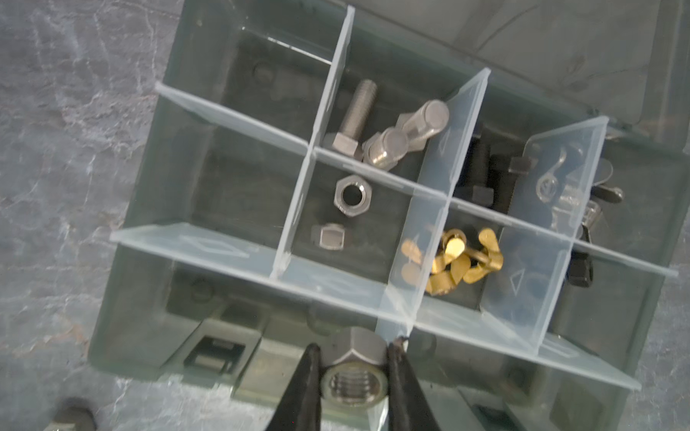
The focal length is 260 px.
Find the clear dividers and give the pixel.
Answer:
[397,329]

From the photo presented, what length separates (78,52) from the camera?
0.166 m

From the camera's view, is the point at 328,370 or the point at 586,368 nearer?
the point at 328,370

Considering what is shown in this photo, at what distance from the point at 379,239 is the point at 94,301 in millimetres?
192

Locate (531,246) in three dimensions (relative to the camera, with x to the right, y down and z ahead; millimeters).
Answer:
(116, 18, 159)

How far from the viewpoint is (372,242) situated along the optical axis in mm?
182

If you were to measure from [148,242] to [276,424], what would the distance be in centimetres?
10.0

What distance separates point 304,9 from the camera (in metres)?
0.134

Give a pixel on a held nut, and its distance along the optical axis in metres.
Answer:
(354, 383), 0.094 metres

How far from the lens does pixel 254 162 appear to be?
17.2 cm

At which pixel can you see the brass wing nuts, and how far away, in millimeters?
(457, 265), 178 millimeters

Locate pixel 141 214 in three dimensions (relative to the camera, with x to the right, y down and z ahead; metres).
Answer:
(-0.102, -0.001, 0.134)

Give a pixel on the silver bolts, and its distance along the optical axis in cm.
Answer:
(393, 137), 13.0 cm

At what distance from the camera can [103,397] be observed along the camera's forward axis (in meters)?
0.181

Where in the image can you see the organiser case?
(151,150)

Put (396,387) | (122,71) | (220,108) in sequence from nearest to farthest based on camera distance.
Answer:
(396,387) → (220,108) → (122,71)

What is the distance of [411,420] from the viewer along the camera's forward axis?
0.063 m

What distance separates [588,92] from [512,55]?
2.65 inches

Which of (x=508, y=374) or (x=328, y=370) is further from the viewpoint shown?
(x=508, y=374)

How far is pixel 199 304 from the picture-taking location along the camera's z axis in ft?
0.587

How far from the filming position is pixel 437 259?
6.73 inches

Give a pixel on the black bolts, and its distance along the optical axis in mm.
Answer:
[482, 178], 167 mm

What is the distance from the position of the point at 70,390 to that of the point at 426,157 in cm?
27.8
